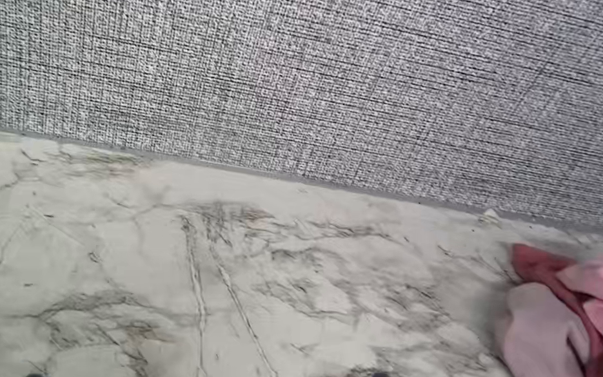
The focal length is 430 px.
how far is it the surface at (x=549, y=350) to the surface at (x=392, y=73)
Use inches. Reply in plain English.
11.7 inches or so.
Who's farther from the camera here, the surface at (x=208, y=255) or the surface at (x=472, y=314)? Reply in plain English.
The surface at (x=472, y=314) is deeper.
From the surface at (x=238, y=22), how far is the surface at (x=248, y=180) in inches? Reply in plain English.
They're about 6.8 inches apart.
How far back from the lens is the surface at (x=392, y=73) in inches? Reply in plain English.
The depth is 21.5 inches.
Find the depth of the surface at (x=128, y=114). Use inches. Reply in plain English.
Close to 19.2 inches.
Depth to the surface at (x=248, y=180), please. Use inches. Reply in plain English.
Its depth is about 20.5 inches.
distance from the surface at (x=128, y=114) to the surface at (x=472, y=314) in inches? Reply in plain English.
They're about 16.7 inches apart.
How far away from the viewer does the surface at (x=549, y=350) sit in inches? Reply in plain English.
The surface at (x=549, y=350) sits about 18.3 inches away.
